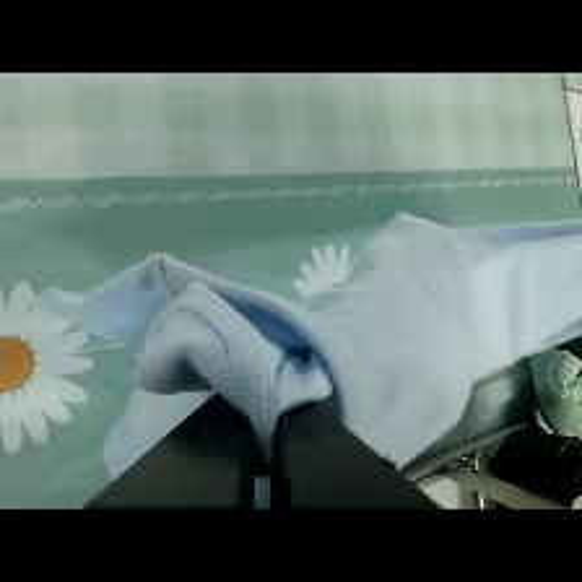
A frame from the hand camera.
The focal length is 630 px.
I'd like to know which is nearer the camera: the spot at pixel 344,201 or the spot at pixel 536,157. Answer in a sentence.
The spot at pixel 344,201 is in front.
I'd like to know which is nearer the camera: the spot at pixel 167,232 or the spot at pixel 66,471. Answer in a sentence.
The spot at pixel 66,471 is in front.
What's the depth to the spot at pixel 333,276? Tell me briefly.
Roughly 60.4 cm from the viewpoint.
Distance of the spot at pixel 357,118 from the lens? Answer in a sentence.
Its depth is about 64.1 cm.
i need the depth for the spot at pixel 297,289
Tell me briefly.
Roughly 57.5 cm.
